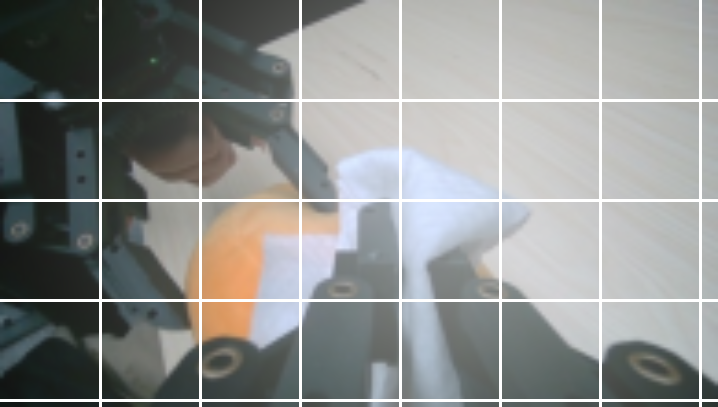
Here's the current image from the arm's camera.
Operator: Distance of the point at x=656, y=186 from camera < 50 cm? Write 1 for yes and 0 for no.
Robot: 1
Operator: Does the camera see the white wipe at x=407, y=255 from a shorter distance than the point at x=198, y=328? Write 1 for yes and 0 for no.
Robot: 1
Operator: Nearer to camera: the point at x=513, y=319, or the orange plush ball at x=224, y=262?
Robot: The point at x=513, y=319.
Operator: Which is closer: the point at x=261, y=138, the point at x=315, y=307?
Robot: The point at x=315, y=307.
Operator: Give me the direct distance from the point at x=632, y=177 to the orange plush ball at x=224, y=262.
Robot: Roughly 26.1 cm.
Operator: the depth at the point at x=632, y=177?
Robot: Roughly 24.3 cm.
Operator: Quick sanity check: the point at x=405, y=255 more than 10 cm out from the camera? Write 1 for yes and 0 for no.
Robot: 0
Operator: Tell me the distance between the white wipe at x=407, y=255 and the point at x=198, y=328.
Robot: Roughly 8.9 cm.
